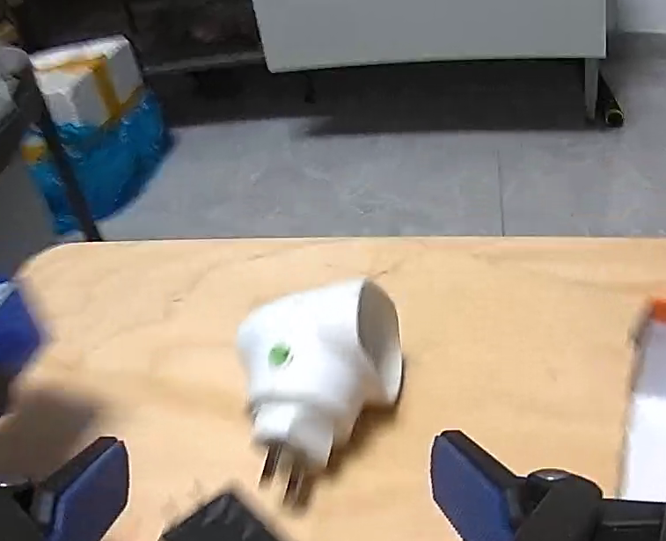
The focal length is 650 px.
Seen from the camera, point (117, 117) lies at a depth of 1193 mm.
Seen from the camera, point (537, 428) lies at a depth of 242 mm.
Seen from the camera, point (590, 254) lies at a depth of 317 mm.
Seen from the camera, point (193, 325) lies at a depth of 321 mm.
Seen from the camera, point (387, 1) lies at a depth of 1031 mm.
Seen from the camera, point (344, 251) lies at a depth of 351 mm.
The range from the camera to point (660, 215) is 959 mm.
